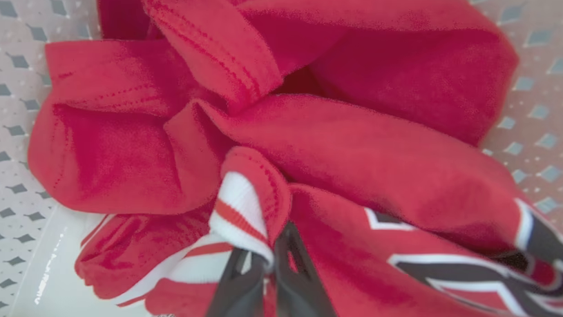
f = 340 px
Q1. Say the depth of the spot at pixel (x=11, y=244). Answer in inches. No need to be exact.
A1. Roughly 7 inches from the viewpoint.

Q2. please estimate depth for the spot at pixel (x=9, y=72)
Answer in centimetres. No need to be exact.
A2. 14 centimetres, roughly.

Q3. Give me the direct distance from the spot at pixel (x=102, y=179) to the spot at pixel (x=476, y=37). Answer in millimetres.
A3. ~177 millimetres

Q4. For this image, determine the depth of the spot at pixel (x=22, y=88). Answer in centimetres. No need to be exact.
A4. About 15 centimetres from the camera.

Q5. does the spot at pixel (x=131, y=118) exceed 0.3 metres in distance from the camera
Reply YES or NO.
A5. NO

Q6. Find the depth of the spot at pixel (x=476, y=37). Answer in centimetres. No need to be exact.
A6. 13 centimetres or so.

